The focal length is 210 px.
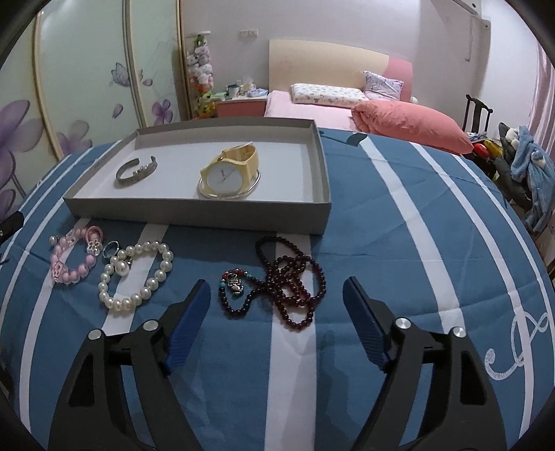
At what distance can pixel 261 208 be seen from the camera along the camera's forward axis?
6.30 inches

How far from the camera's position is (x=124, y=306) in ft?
0.399

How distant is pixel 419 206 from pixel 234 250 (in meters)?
0.210

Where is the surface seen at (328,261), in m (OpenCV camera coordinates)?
(0.040, 0.028, 0.162)

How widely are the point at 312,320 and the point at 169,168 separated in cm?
25.6

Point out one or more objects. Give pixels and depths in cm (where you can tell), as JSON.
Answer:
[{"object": "silver cuff", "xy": [137, 173], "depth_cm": 23.8}, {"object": "white pearl bracelet", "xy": [139, 274]}, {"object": "yellow watch", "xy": [227, 175], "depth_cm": 19.4}, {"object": "pink bed", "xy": [312, 113], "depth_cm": 133.3}, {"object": "small ring", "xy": [111, 248]}, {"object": "nightstand", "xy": [241, 104], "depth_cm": 166.2}]

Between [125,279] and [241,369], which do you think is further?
[125,279]

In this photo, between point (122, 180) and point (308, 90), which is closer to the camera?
point (122, 180)

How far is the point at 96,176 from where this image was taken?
9.26 inches

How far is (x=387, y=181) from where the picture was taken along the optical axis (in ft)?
0.801

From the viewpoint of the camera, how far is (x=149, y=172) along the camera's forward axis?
25.1 cm

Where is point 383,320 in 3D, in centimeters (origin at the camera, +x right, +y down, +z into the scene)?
(4.3, 3.8, 7.3)

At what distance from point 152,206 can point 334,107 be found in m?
1.693

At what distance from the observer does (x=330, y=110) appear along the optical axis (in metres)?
1.411

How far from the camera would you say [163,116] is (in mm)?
1502

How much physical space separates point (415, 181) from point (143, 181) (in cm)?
37.3

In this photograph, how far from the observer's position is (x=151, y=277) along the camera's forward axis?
148 millimetres
